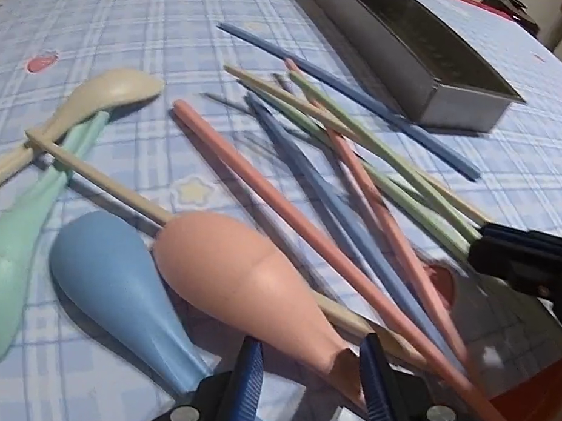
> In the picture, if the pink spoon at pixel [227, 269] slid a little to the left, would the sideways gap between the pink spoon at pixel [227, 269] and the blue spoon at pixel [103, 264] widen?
no
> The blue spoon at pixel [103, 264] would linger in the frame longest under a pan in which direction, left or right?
left
